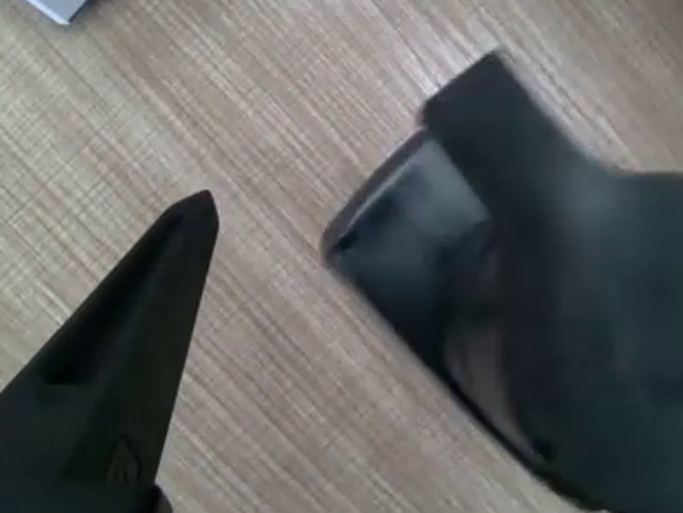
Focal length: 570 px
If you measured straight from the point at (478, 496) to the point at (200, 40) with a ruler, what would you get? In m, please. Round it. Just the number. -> 0.17
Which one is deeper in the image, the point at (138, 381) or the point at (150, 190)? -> point at (150, 190)
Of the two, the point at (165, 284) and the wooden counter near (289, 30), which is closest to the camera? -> point at (165, 284)
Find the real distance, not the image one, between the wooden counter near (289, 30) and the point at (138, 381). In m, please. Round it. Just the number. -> 0.12
